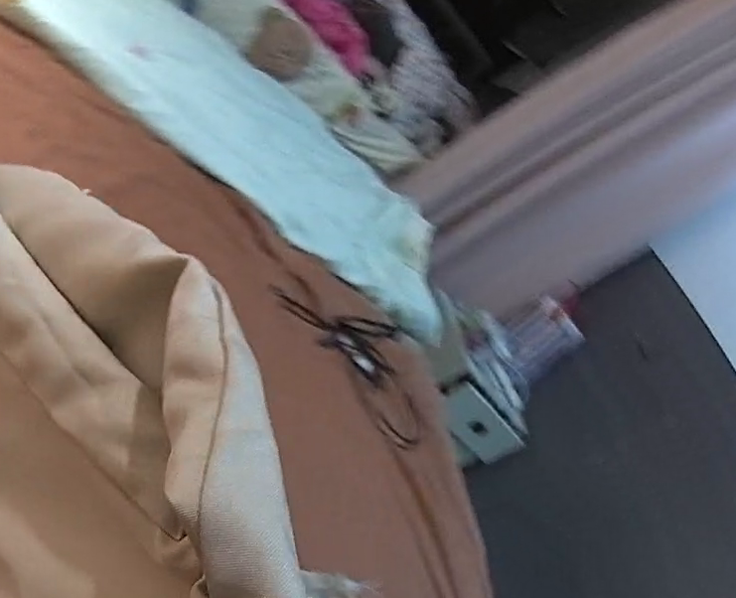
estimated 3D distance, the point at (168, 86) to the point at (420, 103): 1.046 m.
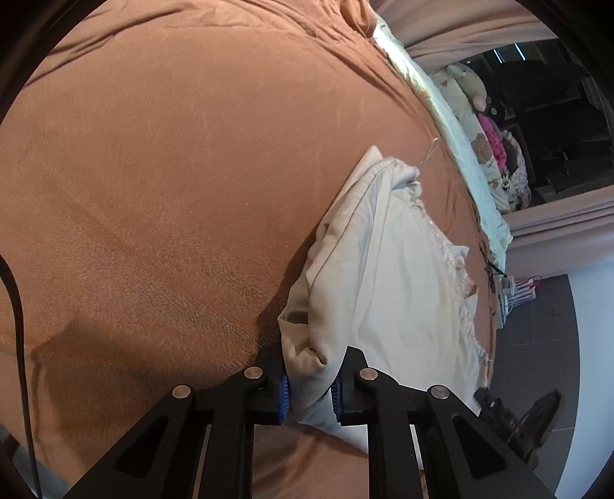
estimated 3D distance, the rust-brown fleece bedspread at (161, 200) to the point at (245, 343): 0.098 m.
